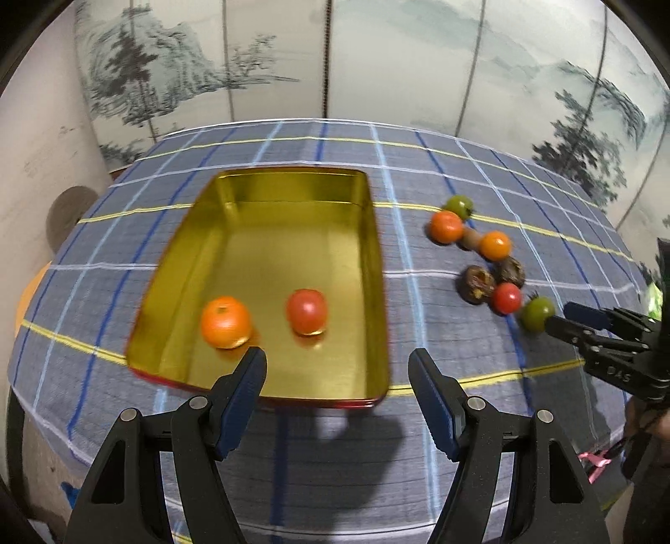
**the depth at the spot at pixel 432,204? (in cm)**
31.6

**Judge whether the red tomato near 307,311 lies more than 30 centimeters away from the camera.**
No.

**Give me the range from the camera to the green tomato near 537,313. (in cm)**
18.7

